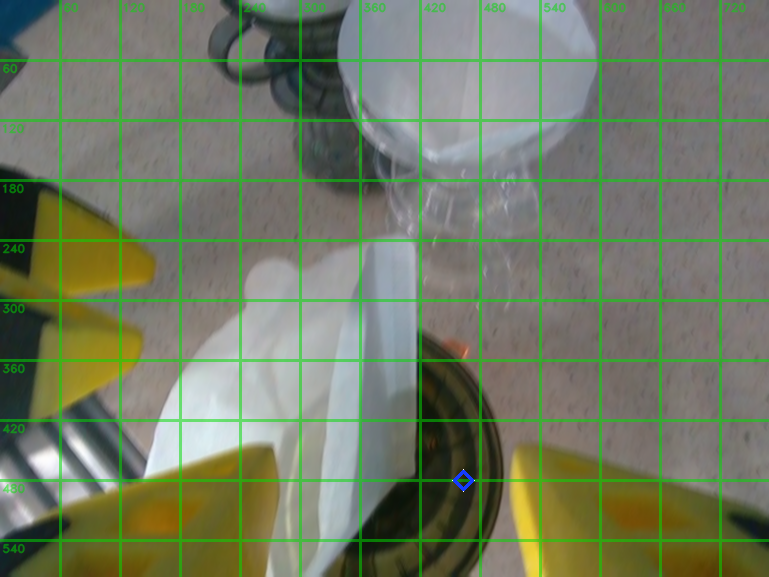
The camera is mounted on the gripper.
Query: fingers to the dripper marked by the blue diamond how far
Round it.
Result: ~0.09 m.
